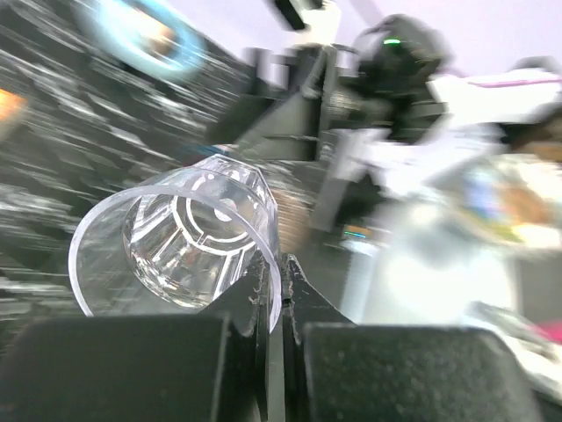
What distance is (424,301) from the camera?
776mm

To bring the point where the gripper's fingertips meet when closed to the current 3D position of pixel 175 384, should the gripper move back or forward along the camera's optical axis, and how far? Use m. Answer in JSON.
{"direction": "back", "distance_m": 0.114}

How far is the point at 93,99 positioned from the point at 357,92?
496 mm

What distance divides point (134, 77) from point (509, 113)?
651 mm

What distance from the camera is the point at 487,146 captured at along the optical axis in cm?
54.6

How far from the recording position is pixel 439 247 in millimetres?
896

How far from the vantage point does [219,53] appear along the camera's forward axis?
0.828 metres

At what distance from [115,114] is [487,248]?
1.028m

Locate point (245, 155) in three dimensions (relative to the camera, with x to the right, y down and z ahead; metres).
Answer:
(-0.031, -0.050, 0.293)

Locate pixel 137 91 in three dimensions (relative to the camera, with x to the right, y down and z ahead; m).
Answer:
(-0.282, -0.238, 0.662)

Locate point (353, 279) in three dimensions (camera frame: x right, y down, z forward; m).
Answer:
(0.147, 0.133, 0.705)

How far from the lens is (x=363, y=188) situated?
2.219 ft

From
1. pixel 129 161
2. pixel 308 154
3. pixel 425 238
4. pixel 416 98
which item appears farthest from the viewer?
pixel 425 238

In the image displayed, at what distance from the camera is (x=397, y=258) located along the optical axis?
80.0 centimetres

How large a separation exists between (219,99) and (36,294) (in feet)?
1.681

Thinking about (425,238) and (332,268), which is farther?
(425,238)

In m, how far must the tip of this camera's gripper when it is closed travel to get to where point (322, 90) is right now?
0.189

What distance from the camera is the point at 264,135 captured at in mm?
294

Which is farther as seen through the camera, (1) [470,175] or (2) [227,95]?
(1) [470,175]

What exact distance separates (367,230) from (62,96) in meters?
0.655

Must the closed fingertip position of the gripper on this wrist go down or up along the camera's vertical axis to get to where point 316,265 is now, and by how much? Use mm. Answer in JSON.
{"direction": "down", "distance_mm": 82}

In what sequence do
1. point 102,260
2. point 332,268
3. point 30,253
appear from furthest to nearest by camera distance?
point 332,268
point 30,253
point 102,260

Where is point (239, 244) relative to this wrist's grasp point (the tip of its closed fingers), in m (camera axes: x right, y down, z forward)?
(-0.021, -0.003, 0.035)

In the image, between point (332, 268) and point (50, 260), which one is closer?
point (50, 260)

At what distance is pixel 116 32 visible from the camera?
24.13 inches

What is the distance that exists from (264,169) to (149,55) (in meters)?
0.308

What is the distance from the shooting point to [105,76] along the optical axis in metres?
0.644
